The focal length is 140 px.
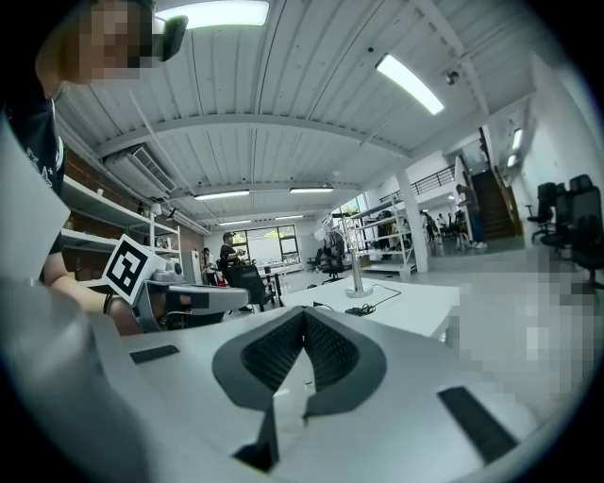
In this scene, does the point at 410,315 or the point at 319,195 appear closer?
the point at 410,315

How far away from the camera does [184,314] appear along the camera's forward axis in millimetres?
132

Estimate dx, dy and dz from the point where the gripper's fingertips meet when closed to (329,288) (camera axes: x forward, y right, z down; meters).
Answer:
(0.797, 0.186, 0.275)

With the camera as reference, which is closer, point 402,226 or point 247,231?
point 402,226

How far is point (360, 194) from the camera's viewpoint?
14.965 feet

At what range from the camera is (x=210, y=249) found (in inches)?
181.11

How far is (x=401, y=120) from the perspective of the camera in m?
1.687

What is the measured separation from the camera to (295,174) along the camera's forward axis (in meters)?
3.246

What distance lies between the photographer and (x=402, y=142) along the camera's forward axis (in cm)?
228.1

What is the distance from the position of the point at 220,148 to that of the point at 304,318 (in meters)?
2.777

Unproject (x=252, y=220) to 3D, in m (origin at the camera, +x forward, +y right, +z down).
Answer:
(4.756, -1.736, -0.634)

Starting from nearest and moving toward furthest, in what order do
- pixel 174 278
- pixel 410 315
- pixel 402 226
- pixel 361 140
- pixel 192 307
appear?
1. pixel 192 307
2. pixel 174 278
3. pixel 410 315
4. pixel 361 140
5. pixel 402 226

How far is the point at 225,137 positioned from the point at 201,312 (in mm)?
2526

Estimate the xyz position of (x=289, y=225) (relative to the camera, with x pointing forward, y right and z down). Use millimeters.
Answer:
(4912, -467, -440)

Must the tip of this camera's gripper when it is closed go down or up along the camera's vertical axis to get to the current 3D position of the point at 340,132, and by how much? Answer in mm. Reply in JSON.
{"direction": "up", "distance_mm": 1713}

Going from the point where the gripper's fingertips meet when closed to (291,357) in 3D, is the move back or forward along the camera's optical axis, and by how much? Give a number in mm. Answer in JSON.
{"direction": "back", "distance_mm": 25}

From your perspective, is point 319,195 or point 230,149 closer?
point 230,149

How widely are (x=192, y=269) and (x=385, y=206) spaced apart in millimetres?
5357

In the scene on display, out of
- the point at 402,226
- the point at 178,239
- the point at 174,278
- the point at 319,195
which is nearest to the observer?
the point at 174,278

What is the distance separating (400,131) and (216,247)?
607.0 centimetres

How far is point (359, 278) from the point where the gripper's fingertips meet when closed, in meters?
0.685

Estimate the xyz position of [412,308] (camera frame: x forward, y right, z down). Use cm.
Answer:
(40.2, 39.1, 25.0)

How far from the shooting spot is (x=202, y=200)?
135.03 inches

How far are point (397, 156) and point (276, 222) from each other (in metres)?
3.976

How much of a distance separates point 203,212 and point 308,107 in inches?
176.87

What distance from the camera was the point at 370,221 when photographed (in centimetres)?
385.7

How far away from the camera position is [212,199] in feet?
11.548
